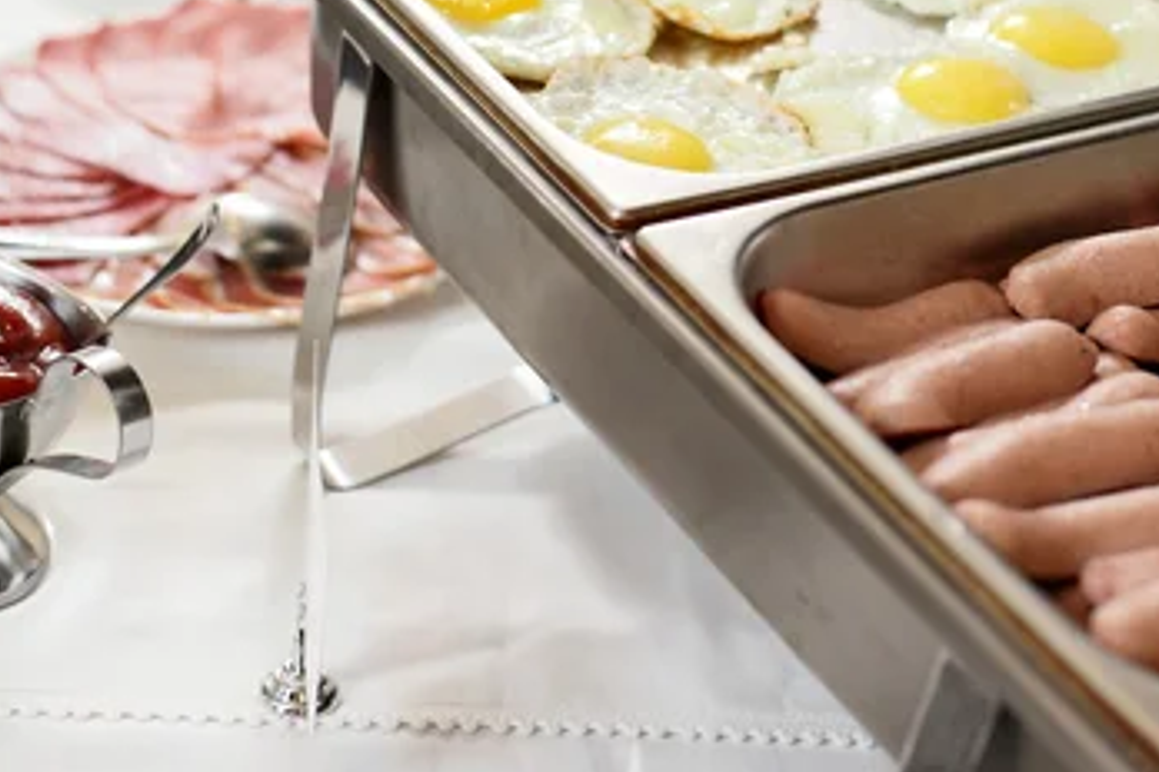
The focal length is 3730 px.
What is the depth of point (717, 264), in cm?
145.3
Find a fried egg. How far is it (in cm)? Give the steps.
Location: (674, 118)
Edge pixels: (541, 94), (807, 144)
Span in the image = √((807 - 541)² + (144 - 94)²) = 271 px
Actual span ≈ 11.9 cm
Distance from the camera = focal length × actual span / span in the image = 3730 × 11.9 / 271 = 163.8 cm
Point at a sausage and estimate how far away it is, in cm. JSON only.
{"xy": [1107, 524], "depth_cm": 139.9}
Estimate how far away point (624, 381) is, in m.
1.48
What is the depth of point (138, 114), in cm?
180.2
